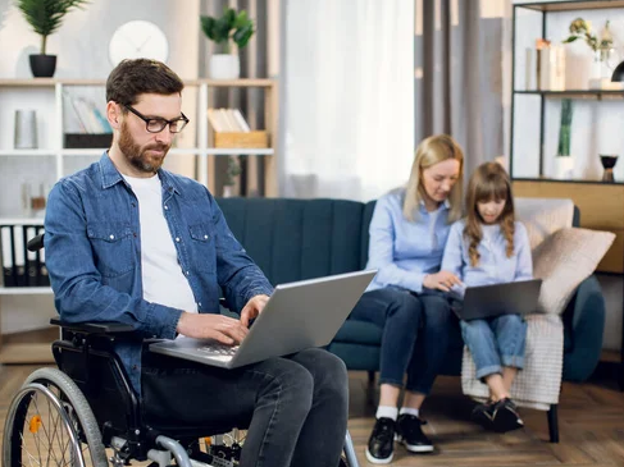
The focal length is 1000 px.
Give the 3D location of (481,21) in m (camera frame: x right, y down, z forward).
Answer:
(0.82, -1.03, 4.82)

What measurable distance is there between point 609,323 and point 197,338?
9.33ft

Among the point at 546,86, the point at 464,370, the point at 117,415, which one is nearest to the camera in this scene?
the point at 117,415

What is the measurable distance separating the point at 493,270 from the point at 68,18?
2.67m

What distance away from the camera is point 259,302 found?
2.23 m

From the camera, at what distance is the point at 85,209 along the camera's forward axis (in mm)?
2199

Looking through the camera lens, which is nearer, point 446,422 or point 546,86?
point 446,422

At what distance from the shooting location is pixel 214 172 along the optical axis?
5.11 metres

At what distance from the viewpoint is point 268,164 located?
482cm

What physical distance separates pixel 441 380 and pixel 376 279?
940mm

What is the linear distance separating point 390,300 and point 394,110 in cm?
188

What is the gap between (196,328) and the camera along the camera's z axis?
6.93 feet

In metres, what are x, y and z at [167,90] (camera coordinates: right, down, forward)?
(-0.32, -0.31, 2.20)

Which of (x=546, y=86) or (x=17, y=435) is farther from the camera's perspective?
(x=546, y=86)

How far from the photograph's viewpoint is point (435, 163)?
3515 millimetres

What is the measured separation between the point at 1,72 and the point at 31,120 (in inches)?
17.8

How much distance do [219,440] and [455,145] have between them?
1.57 meters

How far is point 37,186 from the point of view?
16.2ft

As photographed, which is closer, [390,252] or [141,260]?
[141,260]

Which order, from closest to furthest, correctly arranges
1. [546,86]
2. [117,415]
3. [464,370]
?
1. [117,415]
2. [464,370]
3. [546,86]

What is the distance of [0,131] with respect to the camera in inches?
196

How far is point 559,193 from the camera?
4400mm

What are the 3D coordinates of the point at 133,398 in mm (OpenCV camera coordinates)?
(-359, 333, 2032)
